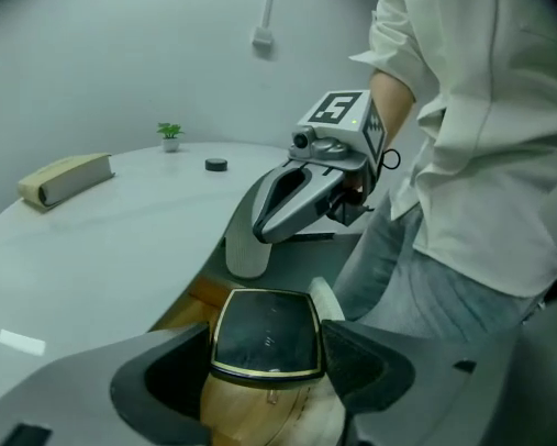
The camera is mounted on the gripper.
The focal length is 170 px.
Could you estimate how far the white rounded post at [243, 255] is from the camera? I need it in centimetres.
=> 94 cm.
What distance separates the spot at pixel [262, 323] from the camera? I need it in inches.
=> 4 in.
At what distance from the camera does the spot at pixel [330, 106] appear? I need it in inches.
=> 7 in.
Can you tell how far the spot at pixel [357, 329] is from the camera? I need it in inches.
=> 3 in.
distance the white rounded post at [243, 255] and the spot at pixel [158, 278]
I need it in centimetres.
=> 86 cm.
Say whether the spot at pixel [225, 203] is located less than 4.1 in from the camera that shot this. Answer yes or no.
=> No.
